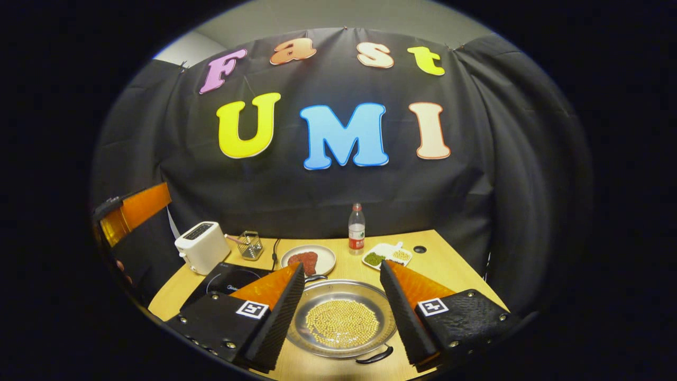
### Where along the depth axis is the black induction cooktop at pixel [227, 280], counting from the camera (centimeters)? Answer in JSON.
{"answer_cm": 37}

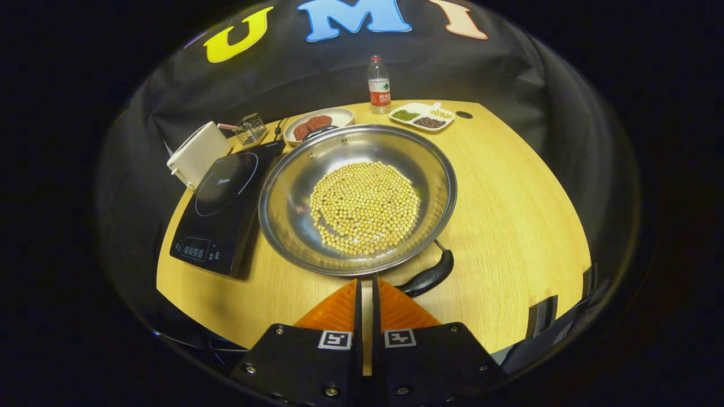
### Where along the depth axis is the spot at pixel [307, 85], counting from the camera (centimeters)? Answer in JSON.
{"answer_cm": 49}

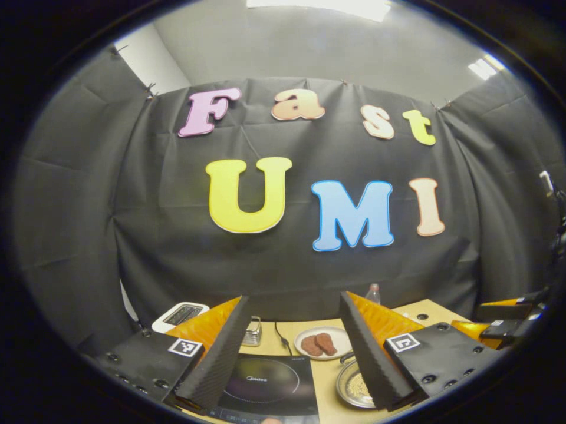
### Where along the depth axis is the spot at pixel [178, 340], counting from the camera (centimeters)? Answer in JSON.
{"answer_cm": 6}

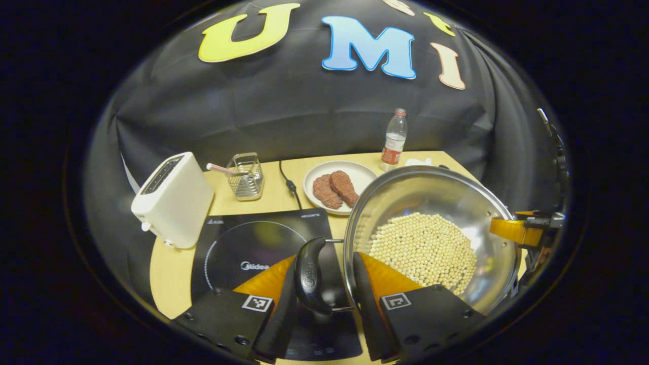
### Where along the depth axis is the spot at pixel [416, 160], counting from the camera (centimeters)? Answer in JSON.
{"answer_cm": 53}

